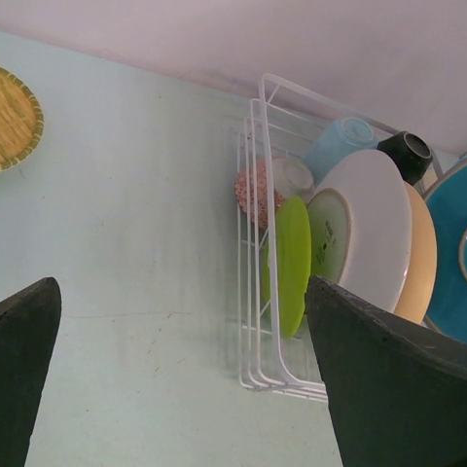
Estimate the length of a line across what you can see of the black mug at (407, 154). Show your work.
Real size ~ 6.5 cm
Endpoints: (392, 136), (424, 173)
Size in pixels = sqrt((424 - 392)**2 + (173 - 136)**2) = 49 px
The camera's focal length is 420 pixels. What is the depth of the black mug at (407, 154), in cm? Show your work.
Distance = focal length * real size / size in pixels = 420 * 6.5 / 49 = 55.7 cm
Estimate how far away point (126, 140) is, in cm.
54.8
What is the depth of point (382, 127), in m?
0.816
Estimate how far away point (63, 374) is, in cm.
37.3
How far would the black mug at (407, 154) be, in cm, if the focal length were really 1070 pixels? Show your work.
Distance = focal length * real size / size in pixels = 1070 * 6.5 / 49 = 141.9 cm
